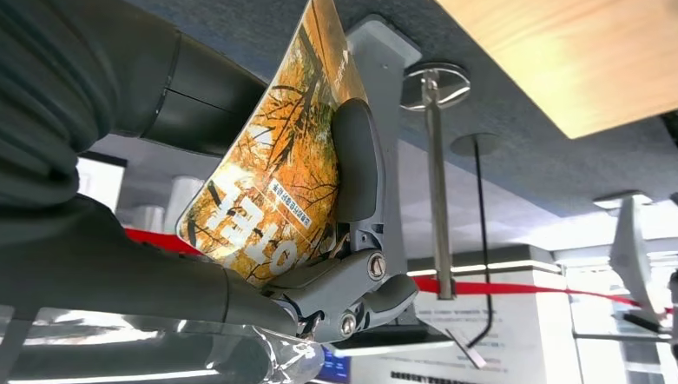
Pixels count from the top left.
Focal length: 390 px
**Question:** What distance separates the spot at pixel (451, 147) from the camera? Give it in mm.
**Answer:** Maybe 2200 mm.

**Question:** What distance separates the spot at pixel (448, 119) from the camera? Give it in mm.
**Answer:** Maybe 1918 mm.

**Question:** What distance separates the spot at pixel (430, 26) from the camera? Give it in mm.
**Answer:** Maybe 1332 mm.

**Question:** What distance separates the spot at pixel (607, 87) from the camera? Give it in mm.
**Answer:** Maybe 378 mm.

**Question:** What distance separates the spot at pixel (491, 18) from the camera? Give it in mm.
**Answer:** Maybe 297 mm.

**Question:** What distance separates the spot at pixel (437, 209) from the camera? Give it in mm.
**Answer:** Maybe 1460 mm.

